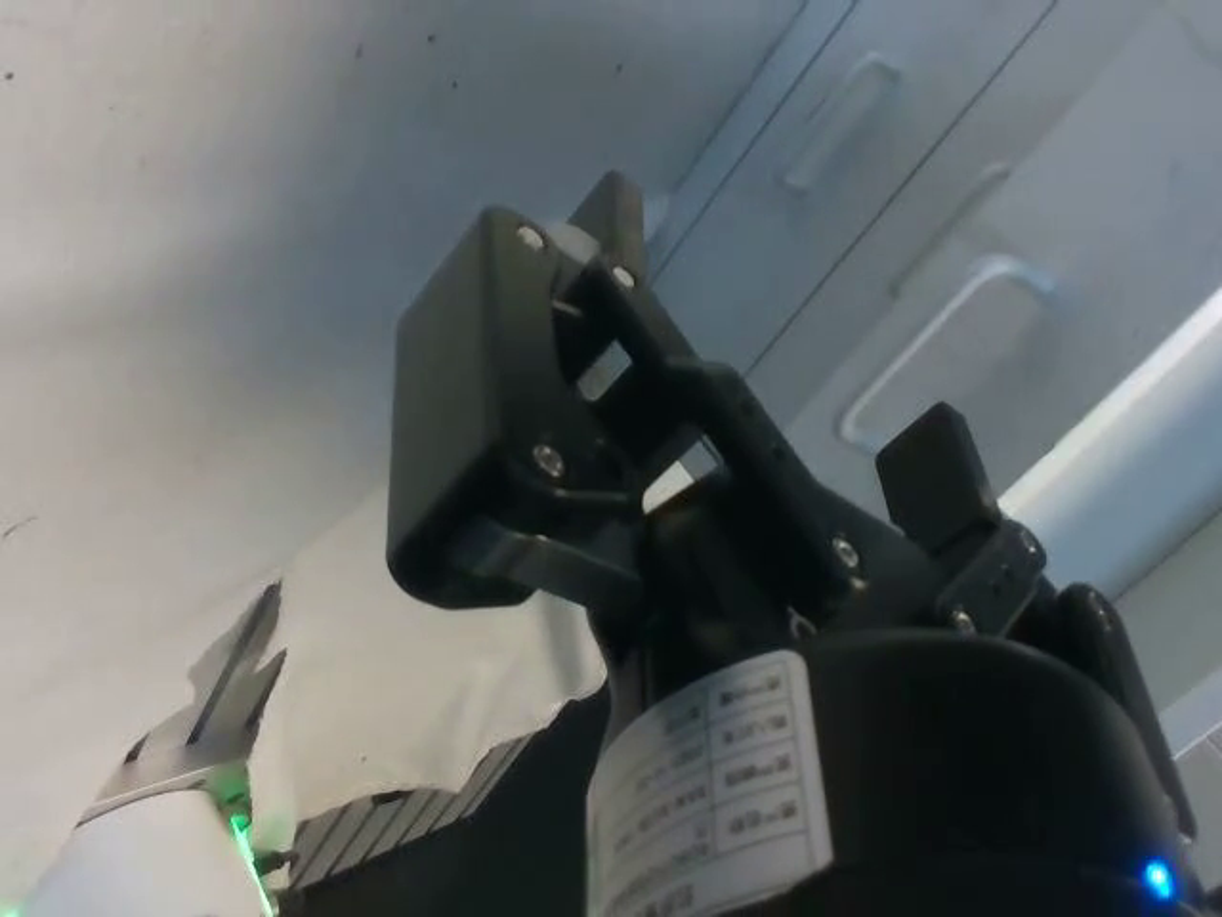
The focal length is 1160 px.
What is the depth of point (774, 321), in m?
0.56
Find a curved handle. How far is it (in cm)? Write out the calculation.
Position in the image: (871, 77)
Edge pixels: (784, 184), (889, 61)
Apparent size = sqrt((889 - 784)^2 + (184 - 61)^2) = 162 px
True size: about 7.0 cm
Distance from the camera = focal length * true size / apparent size = 1160 * 7.0 / 162 = 50.1 cm
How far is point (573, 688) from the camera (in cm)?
107.8
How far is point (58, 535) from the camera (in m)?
0.51
